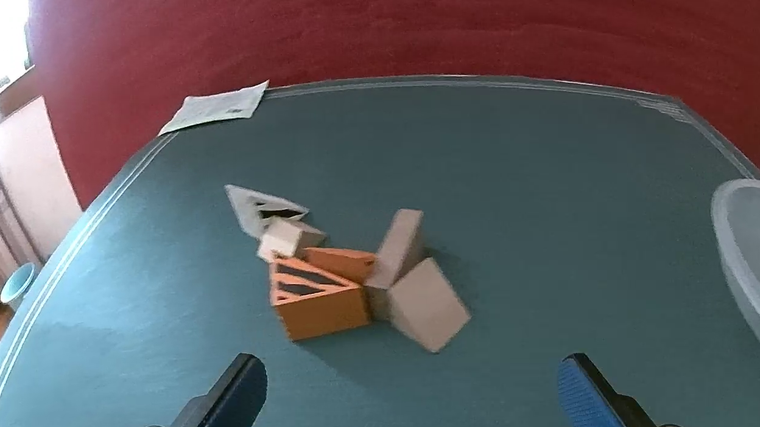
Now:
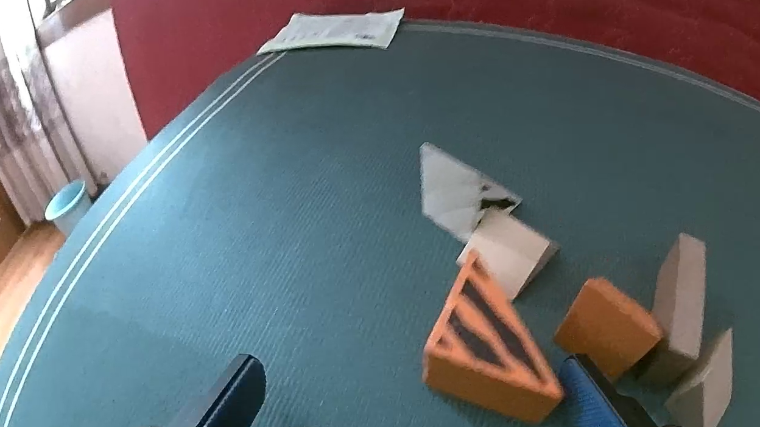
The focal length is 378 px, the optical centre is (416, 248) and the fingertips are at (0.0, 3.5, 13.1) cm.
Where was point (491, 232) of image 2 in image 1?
[273, 231]
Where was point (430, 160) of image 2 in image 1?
[231, 194]
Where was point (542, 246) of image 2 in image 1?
[297, 234]
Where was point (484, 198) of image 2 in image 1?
[262, 210]
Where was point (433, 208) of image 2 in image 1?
[245, 224]
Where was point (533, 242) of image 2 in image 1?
[293, 232]
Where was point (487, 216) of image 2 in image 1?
[271, 222]
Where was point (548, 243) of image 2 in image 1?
[304, 231]
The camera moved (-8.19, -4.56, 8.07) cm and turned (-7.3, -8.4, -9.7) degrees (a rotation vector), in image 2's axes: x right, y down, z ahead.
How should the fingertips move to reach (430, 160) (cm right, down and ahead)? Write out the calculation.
Match in image 1: (231, 194)
Lens distortion: too large to triangulate
Depth by eye ≈ 15.0 cm
Right of the camera = (x - centre x) * depth / focal length = (430 - 416) * 15.0 / 378 = 0.6 cm
Down from the camera = (y - centre y) * depth / focal length = (160 - 248) * 15.0 / 378 = -3.5 cm
From the fingertips = (right, down, depth) - fingertips = (0.6, -3.5, 15.0) - (0.0, 3.5, 13.1) = (0.6, -7.0, 1.9) cm
Is that point where the fingertips would close? no
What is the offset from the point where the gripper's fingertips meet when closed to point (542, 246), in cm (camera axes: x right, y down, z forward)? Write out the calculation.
Match in image 1: (297, 234)
Lens distortion: small
With the camera's turn undone = (297, 234) rotated by (7.3, 8.4, 9.7) degrees = (362, 172)
Shift in x = 362 - 542 = -180 px
Pixels from centre = 362 - 416 = -54 px
Depth = (focal length * move right - pixels from centre * move ahead) / shift = (378 * (-8.19) - (-54) * 8.07) / (-180) = (-3095.82 - (-435.78)) / (-180) = -2660.04 / (-180) = 14.8 cm
Right of the camera ≈ 5.1 cm
Down from the camera ≈ -0.1 cm
From the fingertips = (right, down, depth) - fingertips = (5.1, -0.1, 14.8) - (0.0, 3.5, 13.1) = (5.1, -3.6, 1.7) cm
Is that point where the fingertips would close? no
